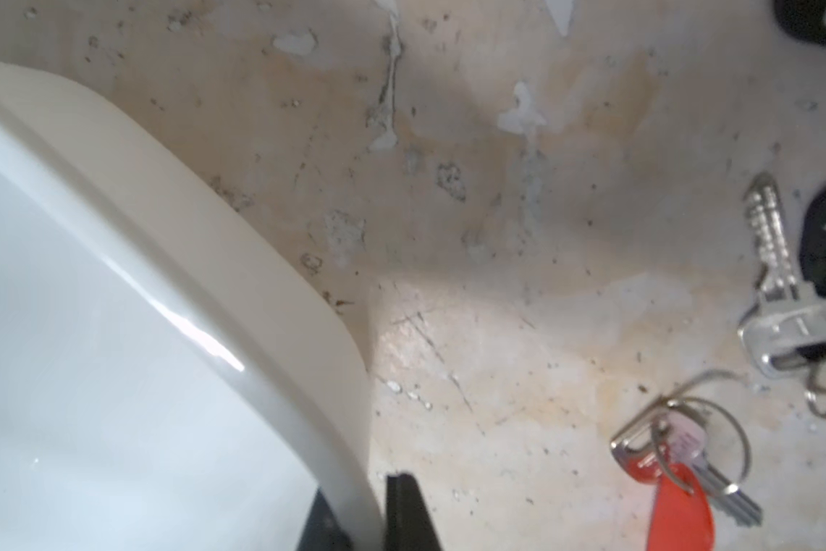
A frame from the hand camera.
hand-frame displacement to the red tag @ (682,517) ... Right: 4 inches, down: 2 inches, forward: 1 inch
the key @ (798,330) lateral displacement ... Right: 5 inches
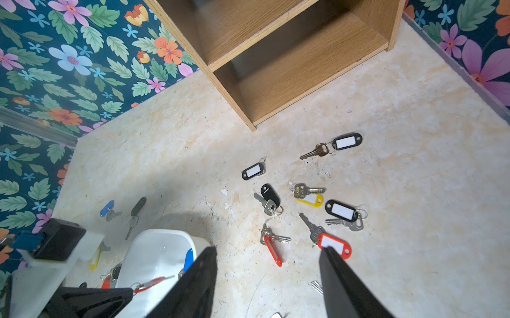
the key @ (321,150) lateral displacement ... Right: 4 inches
